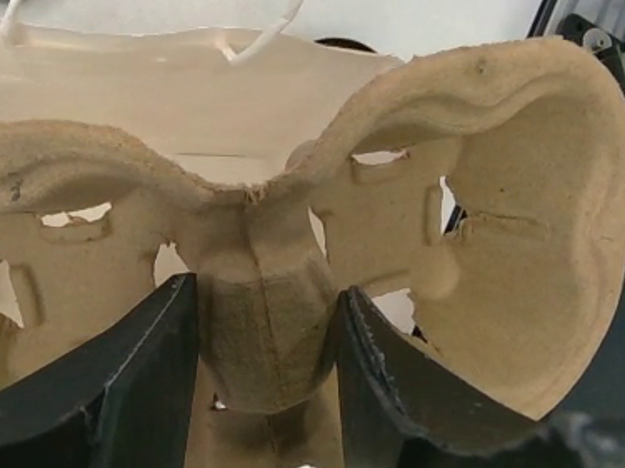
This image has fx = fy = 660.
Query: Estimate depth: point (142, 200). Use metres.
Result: 0.145 m.
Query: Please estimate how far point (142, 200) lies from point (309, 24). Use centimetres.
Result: 40.2 cm.
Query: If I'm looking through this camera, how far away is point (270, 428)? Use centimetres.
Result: 15.4 cm.
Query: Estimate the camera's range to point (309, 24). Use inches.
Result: 20.2 in.
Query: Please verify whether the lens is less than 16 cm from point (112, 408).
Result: Yes.
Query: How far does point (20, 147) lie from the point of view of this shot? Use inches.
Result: 4.9 in.
